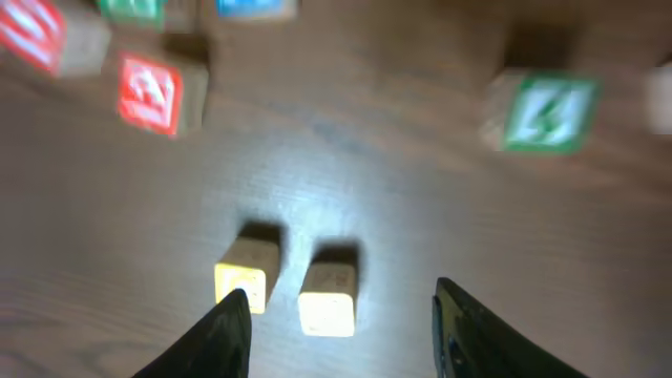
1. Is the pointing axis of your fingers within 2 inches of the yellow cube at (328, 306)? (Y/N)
N
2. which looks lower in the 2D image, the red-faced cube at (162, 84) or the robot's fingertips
the robot's fingertips
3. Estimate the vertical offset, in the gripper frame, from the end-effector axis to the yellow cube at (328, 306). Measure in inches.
3 inches down
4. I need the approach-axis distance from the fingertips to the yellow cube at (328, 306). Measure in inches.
3 inches
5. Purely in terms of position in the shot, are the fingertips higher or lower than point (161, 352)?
higher
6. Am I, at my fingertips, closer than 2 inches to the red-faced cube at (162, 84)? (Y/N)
N
